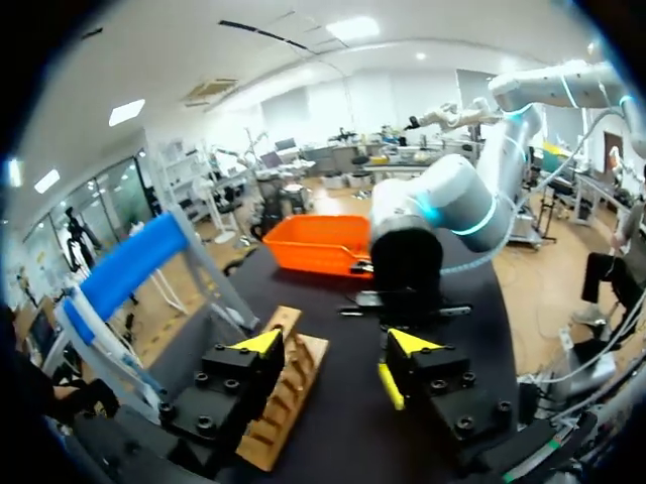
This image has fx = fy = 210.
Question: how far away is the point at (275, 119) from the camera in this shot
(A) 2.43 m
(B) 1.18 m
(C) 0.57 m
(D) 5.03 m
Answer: (D)

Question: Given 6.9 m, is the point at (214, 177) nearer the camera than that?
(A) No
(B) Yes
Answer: (B)

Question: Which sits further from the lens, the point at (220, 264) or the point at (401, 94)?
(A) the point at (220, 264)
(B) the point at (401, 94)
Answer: (B)

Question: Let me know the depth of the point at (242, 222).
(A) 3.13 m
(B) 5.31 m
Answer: (A)

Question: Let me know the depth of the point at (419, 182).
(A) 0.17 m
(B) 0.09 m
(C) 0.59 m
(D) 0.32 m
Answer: (D)

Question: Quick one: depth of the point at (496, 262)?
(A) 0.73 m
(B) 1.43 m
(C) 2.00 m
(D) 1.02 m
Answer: (B)

